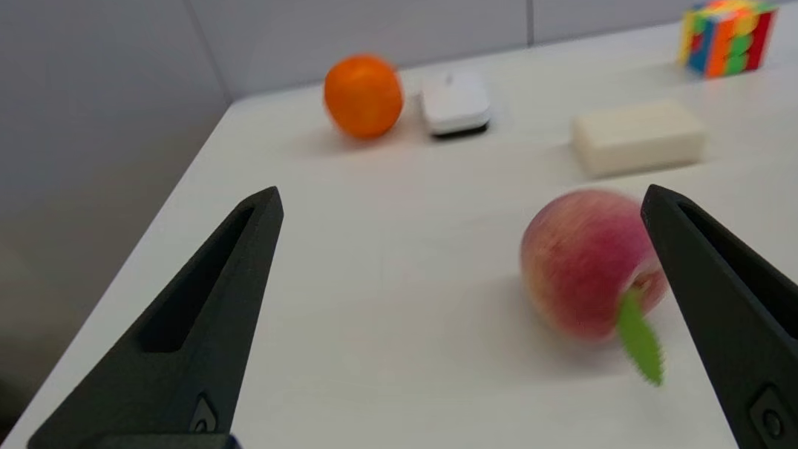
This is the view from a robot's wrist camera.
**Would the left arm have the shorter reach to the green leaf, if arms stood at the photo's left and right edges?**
No

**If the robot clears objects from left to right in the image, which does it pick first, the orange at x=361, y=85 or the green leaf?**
The orange

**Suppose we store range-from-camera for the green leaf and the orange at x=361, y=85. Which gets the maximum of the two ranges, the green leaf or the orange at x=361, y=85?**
The orange

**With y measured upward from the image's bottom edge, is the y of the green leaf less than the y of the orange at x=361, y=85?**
Yes

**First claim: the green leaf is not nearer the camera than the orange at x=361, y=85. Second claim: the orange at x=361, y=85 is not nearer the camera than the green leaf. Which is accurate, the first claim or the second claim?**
The second claim

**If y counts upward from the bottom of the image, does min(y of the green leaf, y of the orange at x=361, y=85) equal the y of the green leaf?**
Yes

